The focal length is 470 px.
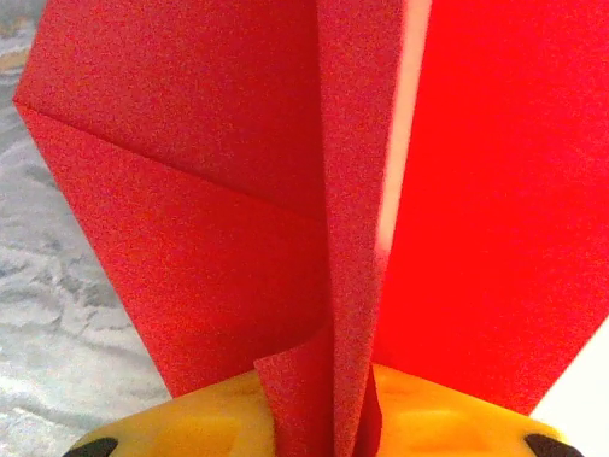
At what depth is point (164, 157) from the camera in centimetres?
8.3

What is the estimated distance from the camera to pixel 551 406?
104 mm

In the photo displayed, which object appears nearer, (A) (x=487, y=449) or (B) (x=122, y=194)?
(A) (x=487, y=449)

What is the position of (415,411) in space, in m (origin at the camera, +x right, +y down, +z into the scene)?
(0.016, 0.026, 0.069)

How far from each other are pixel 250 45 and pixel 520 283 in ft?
0.233

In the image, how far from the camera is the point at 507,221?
9.5cm

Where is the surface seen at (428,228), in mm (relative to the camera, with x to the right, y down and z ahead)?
(24, 0, 93)

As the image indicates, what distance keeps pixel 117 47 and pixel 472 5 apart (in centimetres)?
6.4

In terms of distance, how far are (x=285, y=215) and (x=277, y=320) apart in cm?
2.0

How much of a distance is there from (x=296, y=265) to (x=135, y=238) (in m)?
0.029

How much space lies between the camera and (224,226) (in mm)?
87

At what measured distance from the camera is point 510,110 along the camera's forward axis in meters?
0.091

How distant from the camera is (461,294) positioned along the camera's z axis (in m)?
0.095

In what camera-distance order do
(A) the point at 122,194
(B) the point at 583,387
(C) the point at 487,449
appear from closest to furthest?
(C) the point at 487,449
(A) the point at 122,194
(B) the point at 583,387

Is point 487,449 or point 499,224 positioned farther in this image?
point 499,224

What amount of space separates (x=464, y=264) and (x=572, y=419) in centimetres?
4.6

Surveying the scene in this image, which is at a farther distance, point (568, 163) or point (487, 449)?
point (568, 163)

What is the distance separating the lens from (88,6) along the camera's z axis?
77mm

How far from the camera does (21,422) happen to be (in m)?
0.089

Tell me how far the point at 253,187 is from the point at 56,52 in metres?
0.040

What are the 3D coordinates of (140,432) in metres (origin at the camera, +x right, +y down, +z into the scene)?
(-0.023, 0.028, 0.067)

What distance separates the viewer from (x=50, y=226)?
0.083 meters

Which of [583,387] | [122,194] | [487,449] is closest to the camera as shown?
[487,449]
